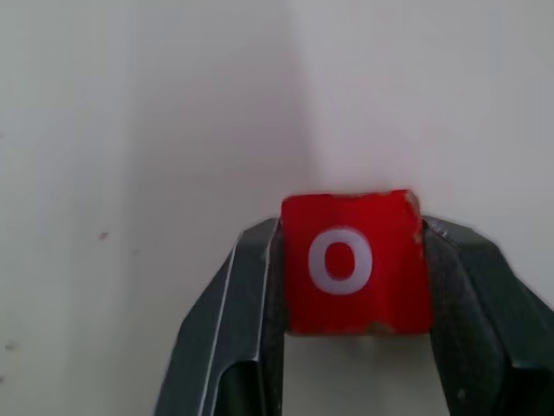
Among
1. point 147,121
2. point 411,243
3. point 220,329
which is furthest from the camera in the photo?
point 147,121

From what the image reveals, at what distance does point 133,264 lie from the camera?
0.366 feet

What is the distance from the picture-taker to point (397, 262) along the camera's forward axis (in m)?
0.091

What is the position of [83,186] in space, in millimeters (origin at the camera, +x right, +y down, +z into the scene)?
(-55, -6, 121)

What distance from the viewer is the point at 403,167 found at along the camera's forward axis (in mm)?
113

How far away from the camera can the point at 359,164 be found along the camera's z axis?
0.115 metres

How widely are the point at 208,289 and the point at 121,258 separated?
0.051 metres

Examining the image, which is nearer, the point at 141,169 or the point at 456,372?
the point at 456,372

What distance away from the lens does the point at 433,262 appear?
0.084 m

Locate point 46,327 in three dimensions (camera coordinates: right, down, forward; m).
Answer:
(-0.059, 0.030, 0.108)

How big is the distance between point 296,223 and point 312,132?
0.035 m

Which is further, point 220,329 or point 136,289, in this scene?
point 136,289

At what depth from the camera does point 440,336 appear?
81 mm

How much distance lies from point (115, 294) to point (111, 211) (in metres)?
0.023

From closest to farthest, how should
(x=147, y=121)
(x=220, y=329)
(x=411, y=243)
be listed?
(x=220, y=329) → (x=411, y=243) → (x=147, y=121)

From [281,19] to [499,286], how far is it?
0.103 metres

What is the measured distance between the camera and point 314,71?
0.415ft

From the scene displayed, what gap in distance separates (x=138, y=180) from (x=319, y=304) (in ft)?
0.206

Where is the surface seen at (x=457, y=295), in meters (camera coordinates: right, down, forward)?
(0.031, 0.015, 0.073)

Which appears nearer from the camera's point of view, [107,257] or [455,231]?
[455,231]

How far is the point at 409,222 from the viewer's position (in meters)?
0.092

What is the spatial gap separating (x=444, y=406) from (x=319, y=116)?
0.079 metres

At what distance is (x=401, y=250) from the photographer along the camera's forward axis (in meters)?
0.091
